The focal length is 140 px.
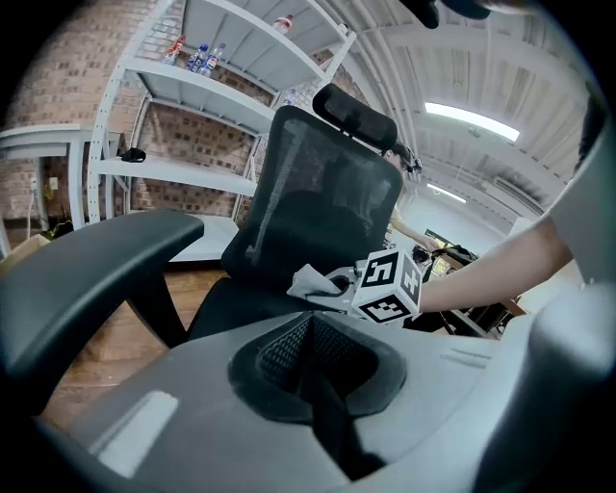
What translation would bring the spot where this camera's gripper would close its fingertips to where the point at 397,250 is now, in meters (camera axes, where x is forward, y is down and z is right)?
(0.067, -0.043, 0.113)

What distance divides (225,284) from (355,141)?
631 millimetres

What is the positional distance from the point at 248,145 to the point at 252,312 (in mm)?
1383

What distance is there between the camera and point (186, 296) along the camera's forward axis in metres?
0.641

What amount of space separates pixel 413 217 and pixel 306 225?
17.740 ft

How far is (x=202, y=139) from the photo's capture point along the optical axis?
840 mm

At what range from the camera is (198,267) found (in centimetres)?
87.1

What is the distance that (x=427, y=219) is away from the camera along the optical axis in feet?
13.300

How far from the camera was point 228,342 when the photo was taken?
6.4 centimetres

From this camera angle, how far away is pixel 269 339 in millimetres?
70

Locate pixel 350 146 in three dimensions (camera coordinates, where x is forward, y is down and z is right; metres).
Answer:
(0.444, -0.336, 0.149)

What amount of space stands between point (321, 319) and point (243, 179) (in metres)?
1.110

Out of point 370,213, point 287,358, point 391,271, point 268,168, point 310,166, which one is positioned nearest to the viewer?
point 287,358

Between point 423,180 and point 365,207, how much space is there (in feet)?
18.040

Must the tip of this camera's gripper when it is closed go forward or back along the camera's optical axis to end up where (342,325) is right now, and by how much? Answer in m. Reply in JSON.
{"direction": "back", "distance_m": 0.026}

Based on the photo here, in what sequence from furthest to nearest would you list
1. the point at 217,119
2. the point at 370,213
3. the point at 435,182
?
1. the point at 435,182
2. the point at 217,119
3. the point at 370,213

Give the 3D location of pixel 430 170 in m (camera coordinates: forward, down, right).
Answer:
(3.097, -2.012, 3.426)

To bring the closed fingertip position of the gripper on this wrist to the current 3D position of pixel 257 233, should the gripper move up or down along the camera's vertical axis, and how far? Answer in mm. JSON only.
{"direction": "up", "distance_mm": 77}

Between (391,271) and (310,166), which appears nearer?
(391,271)

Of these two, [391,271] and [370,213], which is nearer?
[391,271]

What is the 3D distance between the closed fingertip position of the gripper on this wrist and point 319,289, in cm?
15.4

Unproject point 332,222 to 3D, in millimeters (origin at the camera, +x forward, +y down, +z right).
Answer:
(418, -58, 71)

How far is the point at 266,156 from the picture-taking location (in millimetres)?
352

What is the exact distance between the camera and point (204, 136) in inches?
33.01

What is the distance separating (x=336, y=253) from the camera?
42.6 cm

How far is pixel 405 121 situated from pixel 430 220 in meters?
3.492
